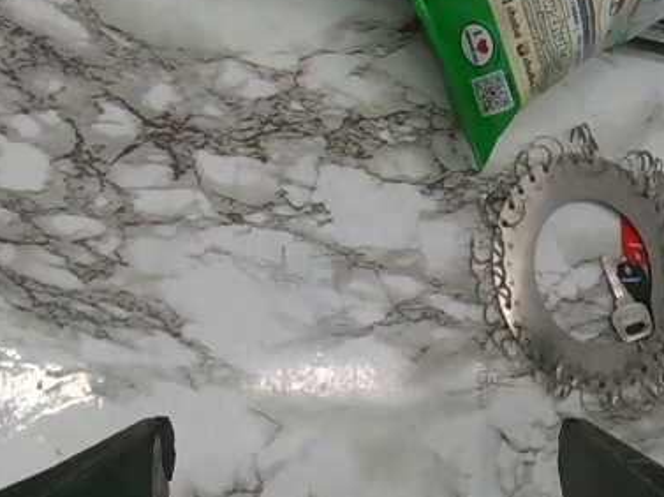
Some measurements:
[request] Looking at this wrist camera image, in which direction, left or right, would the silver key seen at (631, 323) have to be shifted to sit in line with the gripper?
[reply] Left.
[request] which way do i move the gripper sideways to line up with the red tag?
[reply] Right.
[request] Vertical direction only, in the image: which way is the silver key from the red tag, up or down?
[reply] Down.
